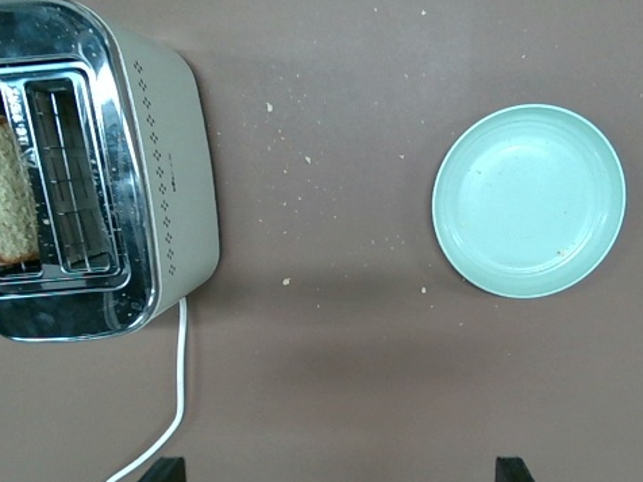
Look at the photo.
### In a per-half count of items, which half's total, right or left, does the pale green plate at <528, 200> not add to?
left

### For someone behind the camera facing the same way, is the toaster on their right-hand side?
no

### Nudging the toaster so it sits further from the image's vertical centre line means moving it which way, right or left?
left

